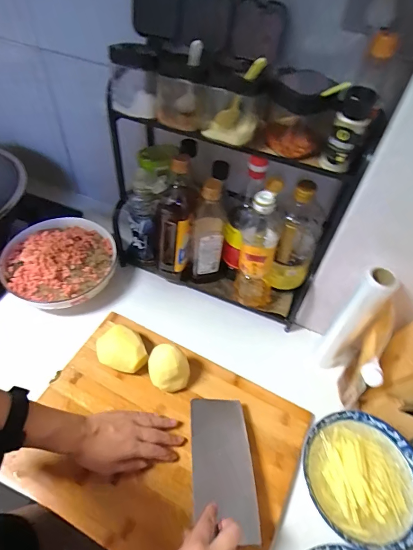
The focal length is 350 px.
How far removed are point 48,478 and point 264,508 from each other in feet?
1.04

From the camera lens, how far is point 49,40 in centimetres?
63.8

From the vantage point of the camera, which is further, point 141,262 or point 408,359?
point 141,262

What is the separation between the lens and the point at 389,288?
48.2 centimetres

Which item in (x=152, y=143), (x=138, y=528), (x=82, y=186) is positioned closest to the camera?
(x=138, y=528)

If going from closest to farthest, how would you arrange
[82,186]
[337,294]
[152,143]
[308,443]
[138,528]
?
[138,528] → [308,443] → [337,294] → [152,143] → [82,186]

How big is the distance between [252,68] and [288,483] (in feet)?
1.90

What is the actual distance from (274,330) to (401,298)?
0.888 feet

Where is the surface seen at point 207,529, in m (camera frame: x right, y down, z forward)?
(0.001, 0.293, 0.400)

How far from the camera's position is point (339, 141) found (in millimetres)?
449

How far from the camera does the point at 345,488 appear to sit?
0.50 metres

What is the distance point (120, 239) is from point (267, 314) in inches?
15.03

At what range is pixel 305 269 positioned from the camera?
66.9 cm

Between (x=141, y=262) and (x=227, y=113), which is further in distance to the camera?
(x=141, y=262)

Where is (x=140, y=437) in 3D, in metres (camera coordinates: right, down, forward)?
(-0.094, 0.232, 0.496)

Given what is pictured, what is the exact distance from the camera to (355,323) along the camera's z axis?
21.81 inches

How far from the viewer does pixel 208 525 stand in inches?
15.98

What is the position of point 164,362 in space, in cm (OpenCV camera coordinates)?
(-6.7, 13.9, 55.4)

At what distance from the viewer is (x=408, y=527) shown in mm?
478

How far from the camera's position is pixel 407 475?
52.5 centimetres

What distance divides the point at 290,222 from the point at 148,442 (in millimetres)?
407

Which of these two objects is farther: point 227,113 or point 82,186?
point 82,186

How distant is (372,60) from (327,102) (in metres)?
0.07
